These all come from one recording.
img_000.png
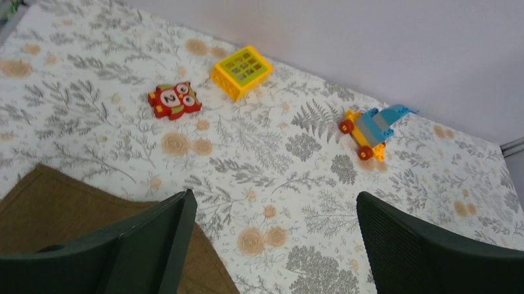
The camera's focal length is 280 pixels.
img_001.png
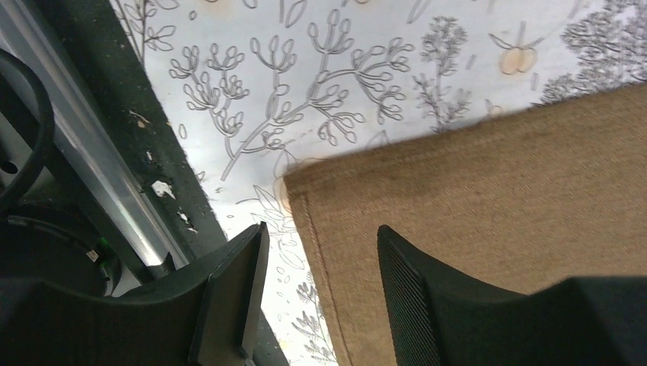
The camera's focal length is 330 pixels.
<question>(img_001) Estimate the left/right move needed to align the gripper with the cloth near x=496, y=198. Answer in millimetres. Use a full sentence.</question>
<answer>Measured sideways from the fingers, the position of the cloth near x=496, y=198 is 95 millimetres right.</answer>
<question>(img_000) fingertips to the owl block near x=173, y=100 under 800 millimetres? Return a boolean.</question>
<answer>True</answer>
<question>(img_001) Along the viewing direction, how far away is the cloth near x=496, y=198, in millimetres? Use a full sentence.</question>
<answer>The distance from the camera to the cloth near x=496, y=198 is 177 millimetres.</answer>
